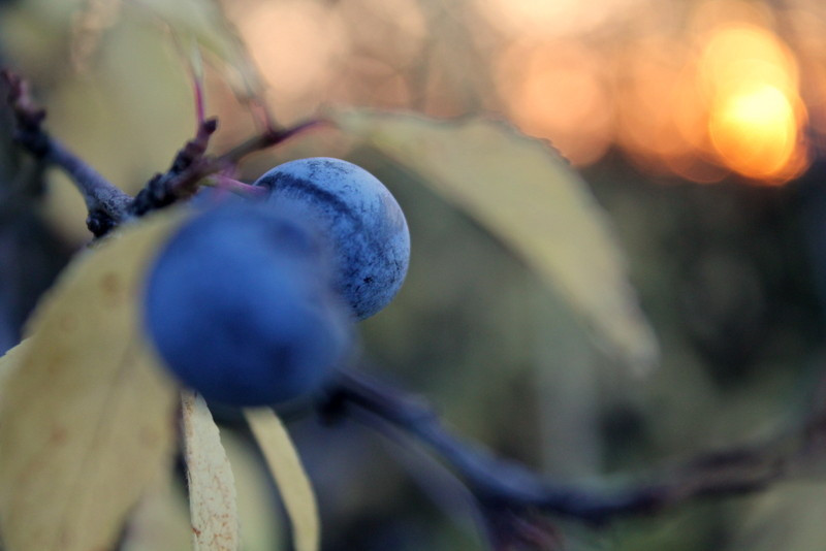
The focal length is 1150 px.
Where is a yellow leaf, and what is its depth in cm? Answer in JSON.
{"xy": [523, 213], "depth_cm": 9.7}
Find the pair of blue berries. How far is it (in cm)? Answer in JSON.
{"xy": [276, 282], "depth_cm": 7.5}
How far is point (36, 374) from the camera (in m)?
0.08
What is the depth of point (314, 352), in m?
0.08
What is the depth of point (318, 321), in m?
0.08
